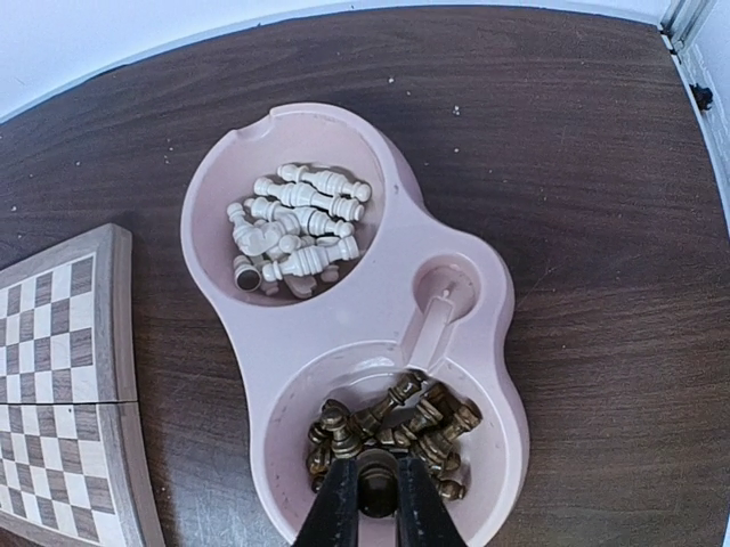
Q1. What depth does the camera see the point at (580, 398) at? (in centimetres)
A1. 20.6 cm

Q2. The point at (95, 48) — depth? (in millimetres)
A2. 353 mm

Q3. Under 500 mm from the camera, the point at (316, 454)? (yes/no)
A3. yes

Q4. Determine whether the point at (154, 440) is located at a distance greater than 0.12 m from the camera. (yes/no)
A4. yes

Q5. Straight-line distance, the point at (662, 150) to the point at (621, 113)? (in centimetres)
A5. 4.5 cm

